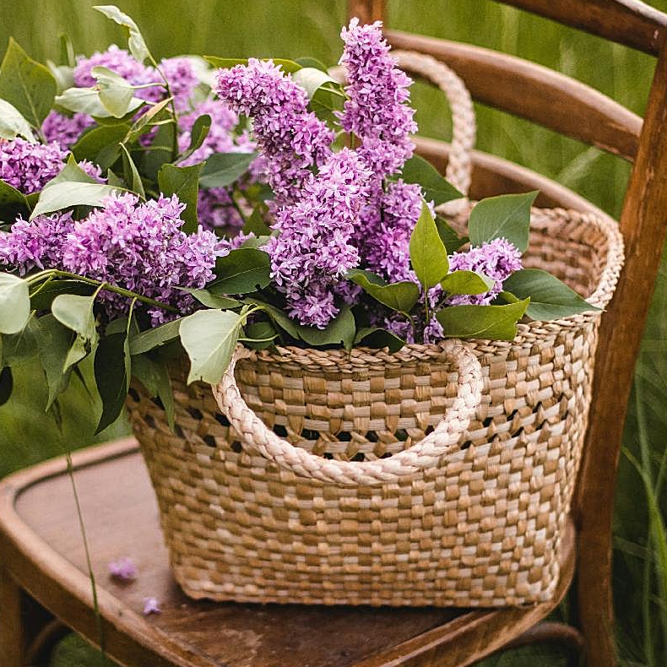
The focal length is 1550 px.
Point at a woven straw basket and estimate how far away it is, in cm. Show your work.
Location: (387, 450)
Edge pixels: (173, 566), (620, 266)
Span in pixels = √((620 − 173)² + (566 − 266)²) = 538 px
Physical span ≈ 35.0 cm
Depth = focal length × physical span ÷ span in pixels = 1550 × 35.0 ÷ 538 = 100.8 cm
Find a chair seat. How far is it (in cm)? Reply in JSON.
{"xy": [224, 637], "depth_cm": 106.2}
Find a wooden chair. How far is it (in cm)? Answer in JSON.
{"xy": [349, 641], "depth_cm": 105.6}
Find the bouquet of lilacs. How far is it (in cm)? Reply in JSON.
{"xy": [169, 234], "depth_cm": 92.6}
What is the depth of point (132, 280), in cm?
93.7
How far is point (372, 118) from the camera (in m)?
0.95
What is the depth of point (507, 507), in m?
1.03
